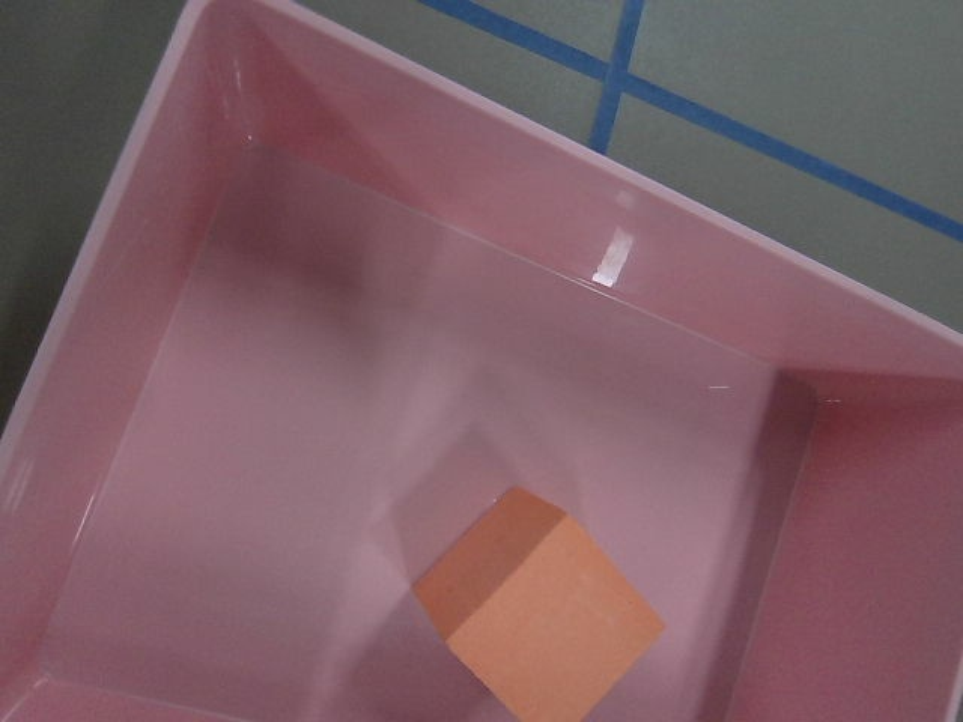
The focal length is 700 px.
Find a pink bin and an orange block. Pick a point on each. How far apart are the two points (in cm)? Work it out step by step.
Pink bin: at (366, 304), depth ≈ 29.5 cm
Orange block: at (527, 600), depth ≈ 24.9 cm
Difference in the image plane ≈ 12.7 cm
Depth difference = 29.5 − 24.9 = 4.6 cm
Total distance = √(difference in the image plane² + depth difference²) = √(12.7² + 4.6²) = 13.5 cm
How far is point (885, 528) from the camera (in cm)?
30.4
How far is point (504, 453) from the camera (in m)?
0.312
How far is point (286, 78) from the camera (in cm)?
22.4
